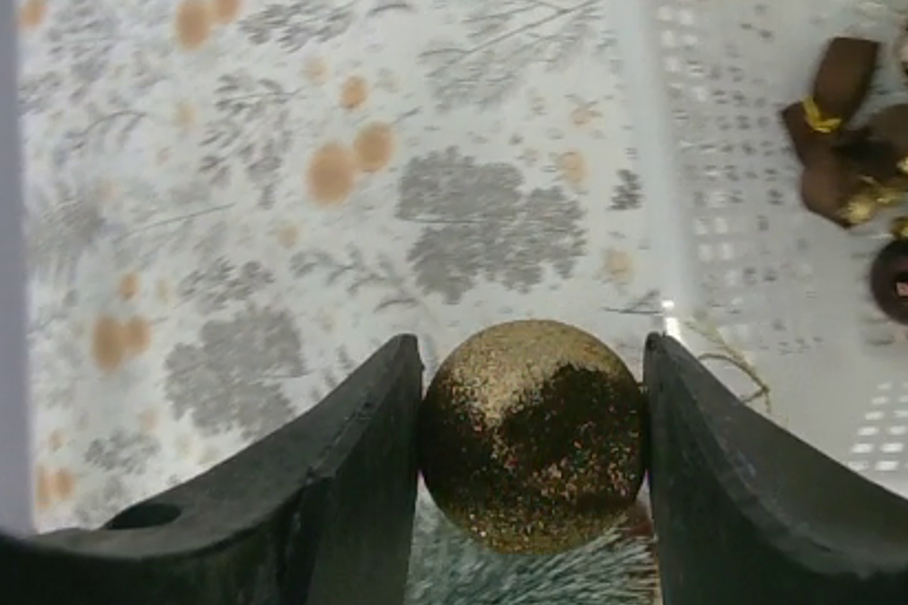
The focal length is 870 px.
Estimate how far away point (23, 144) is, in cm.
75.7
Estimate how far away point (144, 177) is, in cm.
66.0
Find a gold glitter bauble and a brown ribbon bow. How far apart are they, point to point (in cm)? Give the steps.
Gold glitter bauble: at (533, 418), depth ≈ 12.8 cm
Brown ribbon bow: at (847, 160), depth ≈ 34.2 cm
Gap in the image plane ≈ 13.6 cm
Depth gap = 34.2 − 12.8 = 21.4 cm
Total distance = √(gap in the image plane² + depth gap²) = √(13.6² + 21.4²) = 25.4 cm
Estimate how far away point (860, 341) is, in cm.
38.0
